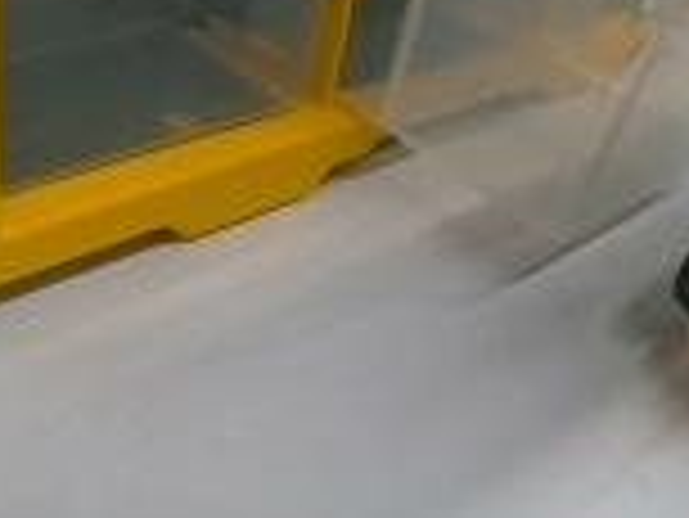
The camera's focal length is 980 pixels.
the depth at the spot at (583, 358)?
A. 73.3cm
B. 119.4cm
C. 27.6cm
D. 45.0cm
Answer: C
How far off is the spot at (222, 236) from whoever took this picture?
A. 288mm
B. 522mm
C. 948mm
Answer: A
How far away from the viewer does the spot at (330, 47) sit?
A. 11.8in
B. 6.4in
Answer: A
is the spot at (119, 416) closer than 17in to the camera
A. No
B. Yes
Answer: B
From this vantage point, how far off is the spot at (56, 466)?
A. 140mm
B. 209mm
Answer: B
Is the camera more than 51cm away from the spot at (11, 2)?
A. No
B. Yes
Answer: A
